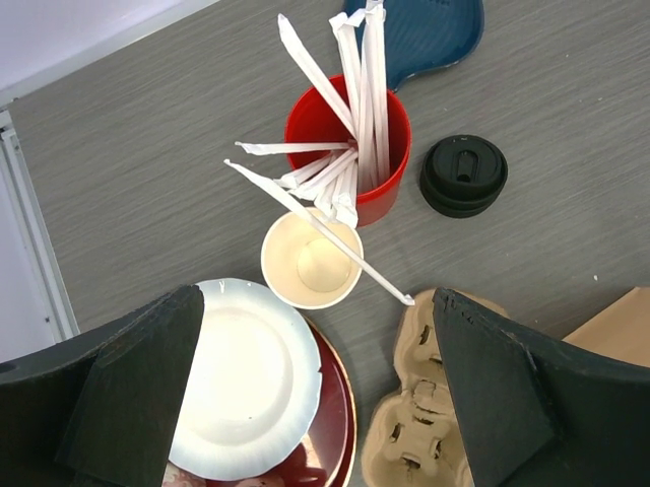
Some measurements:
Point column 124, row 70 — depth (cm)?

Depth: 52.9 centimeters.

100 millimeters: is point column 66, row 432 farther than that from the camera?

no

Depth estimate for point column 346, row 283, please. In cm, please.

Point column 346, row 283 sits about 35.2 centimeters away.

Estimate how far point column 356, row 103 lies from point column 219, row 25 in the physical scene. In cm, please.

The distance is about 29.6 centimeters.

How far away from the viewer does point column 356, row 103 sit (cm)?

The camera is 34.3 centimeters from point column 356, row 103.

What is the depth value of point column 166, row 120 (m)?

Close to 0.513 meters.

